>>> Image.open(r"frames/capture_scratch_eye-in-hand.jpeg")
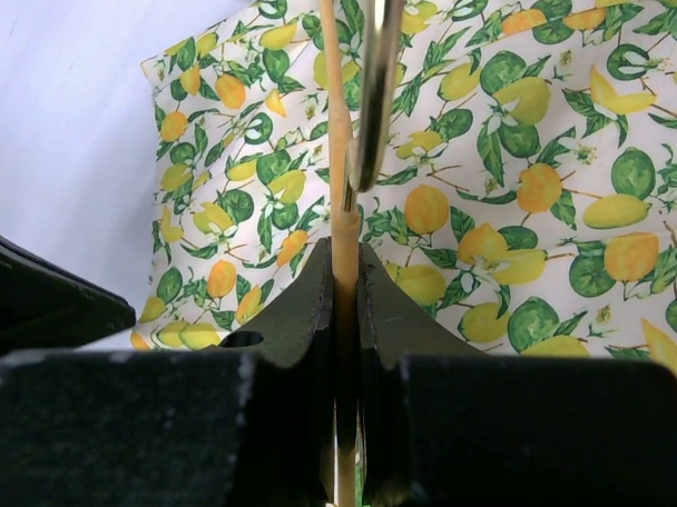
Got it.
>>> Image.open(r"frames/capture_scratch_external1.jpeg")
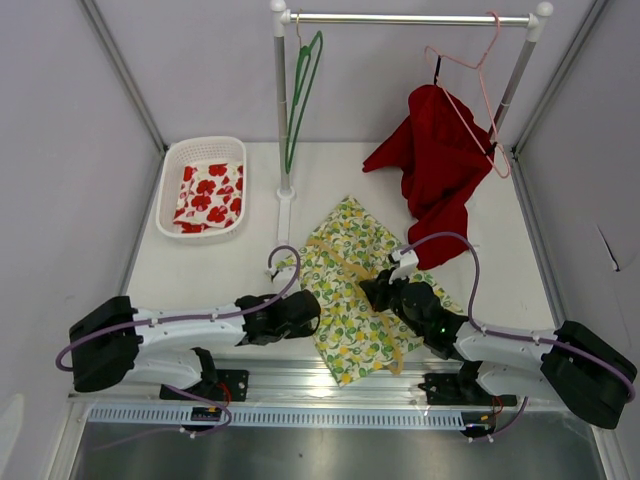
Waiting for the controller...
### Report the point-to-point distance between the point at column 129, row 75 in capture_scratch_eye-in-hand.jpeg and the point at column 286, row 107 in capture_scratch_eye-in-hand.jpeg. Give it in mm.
192 mm.

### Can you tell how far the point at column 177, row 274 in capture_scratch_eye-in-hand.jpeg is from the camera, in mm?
266 mm.

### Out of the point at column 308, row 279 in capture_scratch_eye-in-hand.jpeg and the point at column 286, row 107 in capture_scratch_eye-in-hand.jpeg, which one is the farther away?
The point at column 286, row 107 in capture_scratch_eye-in-hand.jpeg.

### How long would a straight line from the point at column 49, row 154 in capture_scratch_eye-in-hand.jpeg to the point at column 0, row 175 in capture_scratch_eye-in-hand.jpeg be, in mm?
62 mm.

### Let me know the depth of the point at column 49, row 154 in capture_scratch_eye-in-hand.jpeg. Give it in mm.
383 mm.

